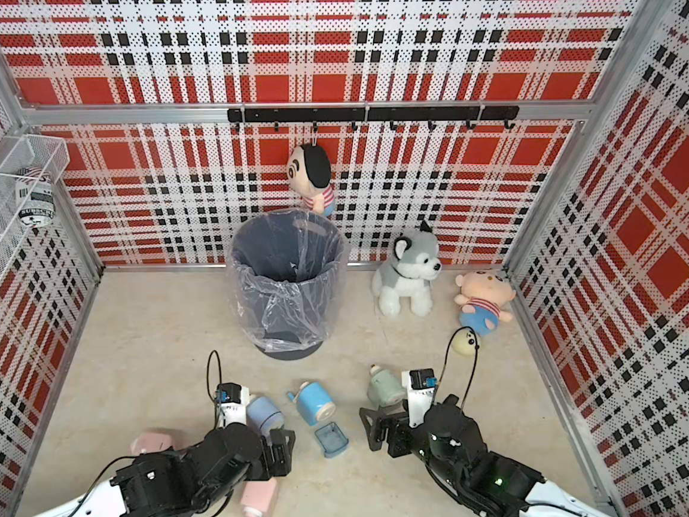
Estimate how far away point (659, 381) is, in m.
0.792
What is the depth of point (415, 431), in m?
0.704
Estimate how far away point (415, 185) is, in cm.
109.4
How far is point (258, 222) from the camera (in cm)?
94.0
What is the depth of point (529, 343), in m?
1.097
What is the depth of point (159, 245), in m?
1.236
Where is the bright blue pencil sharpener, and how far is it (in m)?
(316, 401), 0.901 m
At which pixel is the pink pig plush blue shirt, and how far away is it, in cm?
(484, 297), 108.0 cm
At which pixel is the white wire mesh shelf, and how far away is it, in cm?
(6, 209), 81.6 cm
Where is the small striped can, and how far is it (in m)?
(36, 204), 0.779 m
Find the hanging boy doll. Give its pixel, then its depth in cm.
(316, 190), 94.8 cm
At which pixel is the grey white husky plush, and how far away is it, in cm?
(409, 274), 102.6 cm
